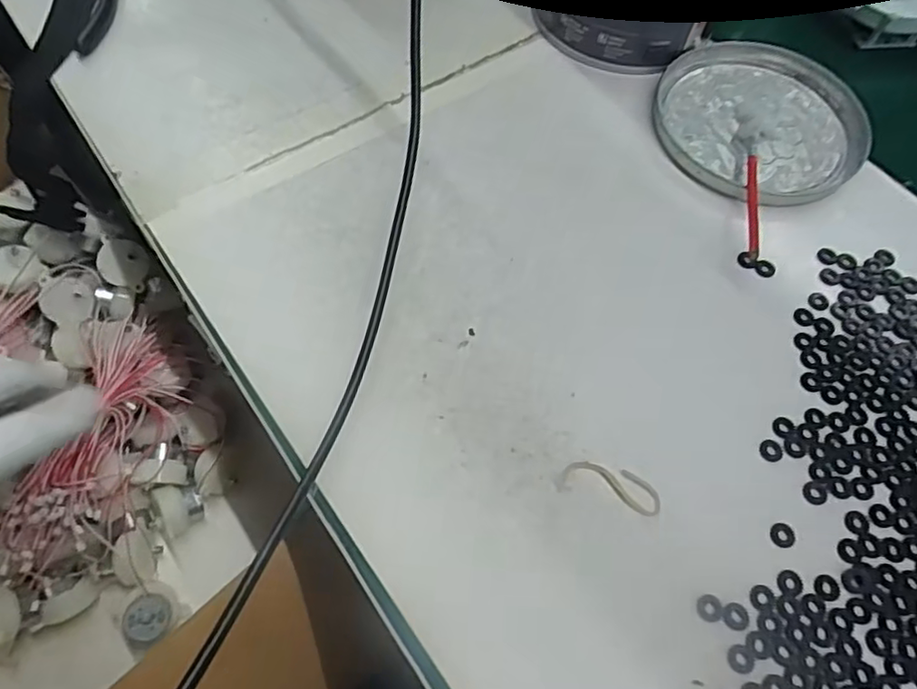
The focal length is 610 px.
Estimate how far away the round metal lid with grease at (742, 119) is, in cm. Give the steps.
Opposite edges: (652, 122), (869, 122)
Actual span ~ 13.8 cm
Span in pixels = 869 - 652 = 217 px
Distance = focal length * actual span / span in pixels = 610 * 13.8 / 217 = 38.8 cm
